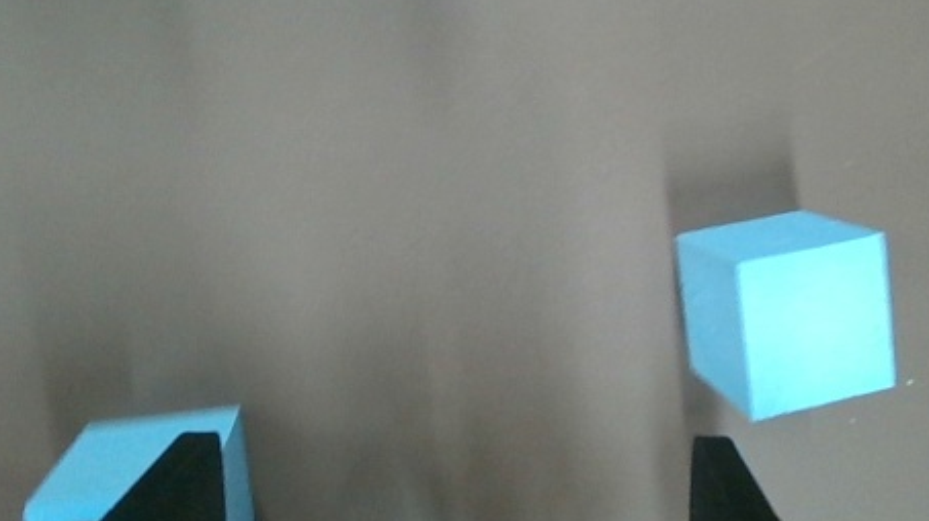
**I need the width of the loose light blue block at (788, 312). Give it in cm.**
8.4 centimetres, roughly.

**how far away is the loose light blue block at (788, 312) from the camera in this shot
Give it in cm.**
It's roughly 29.1 centimetres from the lens.

